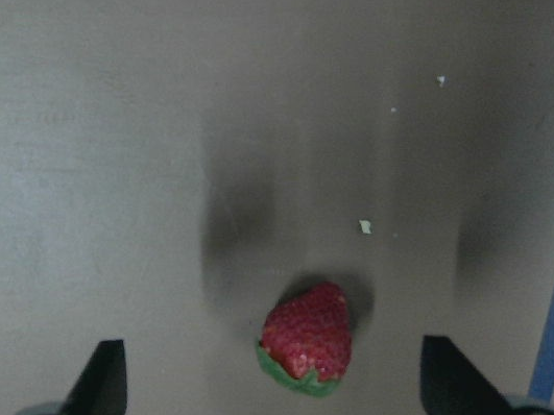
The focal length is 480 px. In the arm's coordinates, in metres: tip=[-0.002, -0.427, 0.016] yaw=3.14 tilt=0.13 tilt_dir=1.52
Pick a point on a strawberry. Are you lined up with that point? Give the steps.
Strawberry: pixel (303, 350)
Where the gripper would land: (270, 349)
Offset right in the image ≈ 0.010 m
Offset up in the image ≈ 0.002 m
Image right, in the arm's axes = (cos(yaw), sin(yaw)) = (cos(3.14), sin(3.14)) = (-1.000, 0.002)
Image up, in the arm's axes = (-sin(yaw), cos(yaw)) = (-0.002, -1.000)
Move = offset right × image right + offset up × image up = 0.010 × (-1.000, 0.002) + 0.002 × (-0.002, -1.000) = (-0.010, -0.002) m
Goal = tip + move = (-0.002, -0.427) + (-0.010, -0.002) = (-0.012, -0.429) m
Distance to move = √((-0.010)² + (-0.002)²) = 0.010 m
Lined up (within 0.02 m)? 0.010 < 0.02, so yes
